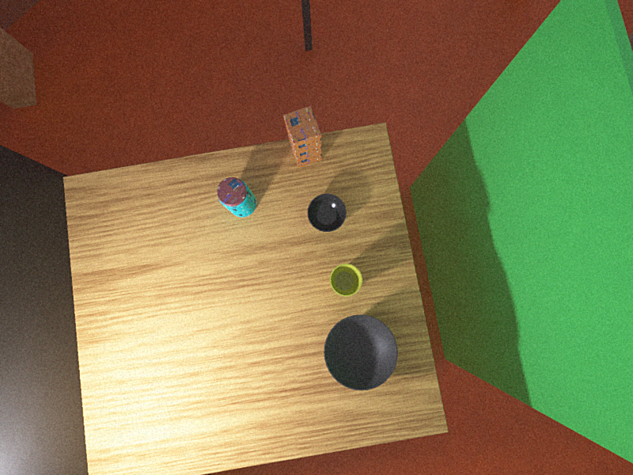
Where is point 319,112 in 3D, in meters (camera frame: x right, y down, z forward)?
(0.015, -0.673, 2.161)

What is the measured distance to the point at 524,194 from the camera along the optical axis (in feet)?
3.266

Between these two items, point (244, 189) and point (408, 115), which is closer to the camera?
point (244, 189)

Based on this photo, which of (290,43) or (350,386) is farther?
(290,43)

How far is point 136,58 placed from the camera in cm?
222.4

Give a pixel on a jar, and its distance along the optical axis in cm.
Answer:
(236, 197), 99.3 cm

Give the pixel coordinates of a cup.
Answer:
(346, 279)

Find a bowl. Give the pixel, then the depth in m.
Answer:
[327, 212], 1.128 m

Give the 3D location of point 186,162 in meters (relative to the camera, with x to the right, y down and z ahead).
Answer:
(-0.375, -0.215, 1.159)

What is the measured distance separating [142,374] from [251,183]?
23.50 inches

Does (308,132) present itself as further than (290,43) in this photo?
No

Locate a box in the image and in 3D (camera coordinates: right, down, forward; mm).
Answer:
[304,136], at (-29, -241, 962)

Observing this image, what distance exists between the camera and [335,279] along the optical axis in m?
1.102

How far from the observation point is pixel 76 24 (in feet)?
7.410

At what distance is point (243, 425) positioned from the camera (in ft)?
3.476

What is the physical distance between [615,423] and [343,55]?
2.006 m

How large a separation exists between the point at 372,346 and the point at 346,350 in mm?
69

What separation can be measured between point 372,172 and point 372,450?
143.9 cm

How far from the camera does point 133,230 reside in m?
1.136

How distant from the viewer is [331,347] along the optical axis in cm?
105.3

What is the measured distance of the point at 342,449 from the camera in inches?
41.21
